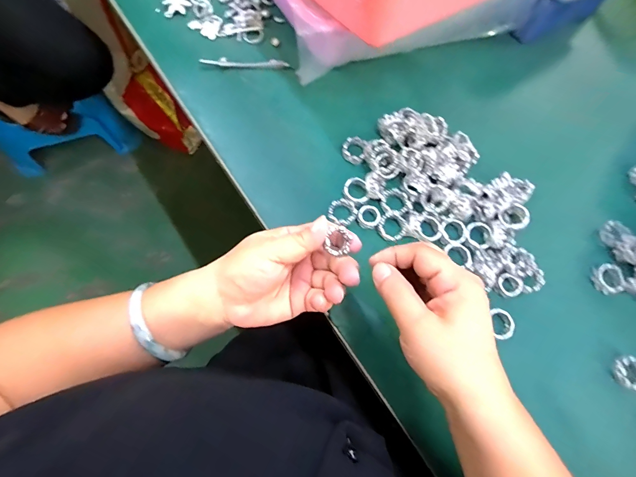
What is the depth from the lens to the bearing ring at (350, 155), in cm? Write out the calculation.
Opposite edges: (355, 136), (355, 165)
Physical size across the view ≈ 3.1 cm
Size in pixels = 165 - 136 = 29 px
Focal length ≈ 330 px
Depth = focal length * physical size / size in pixels = 330 * 3.1 / 29 = 35.3 cm
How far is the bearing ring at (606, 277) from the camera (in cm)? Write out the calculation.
Opposite edges: (590, 278), (624, 278)
Physical size across the view ≈ 3.5 cm
Size in pixels = 624 - 590 = 34 px
Depth = focal length * physical size / size in pixels = 330 * 3.5 / 34 = 34.0 cm
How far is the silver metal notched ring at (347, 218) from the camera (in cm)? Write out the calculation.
Opposite edges: (328, 207), (355, 217)
Physical size across the view ≈ 3.0 cm
Size in pixels = sqrt((355 - 328)^2 + (217 - 207)^2) = 29 px
Depth = focal length * physical size / size in pixels = 330 * 3.0 / 29 = 34.1 cm
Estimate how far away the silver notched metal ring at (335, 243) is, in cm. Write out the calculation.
Opposite edges: (338, 225), (338, 257)
Physical size across the view ≈ 2.5 cm
Size in pixels = 257 - 225 = 32 px
Depth = focal length * physical size / size in pixels = 330 * 2.5 / 32 = 25.8 cm
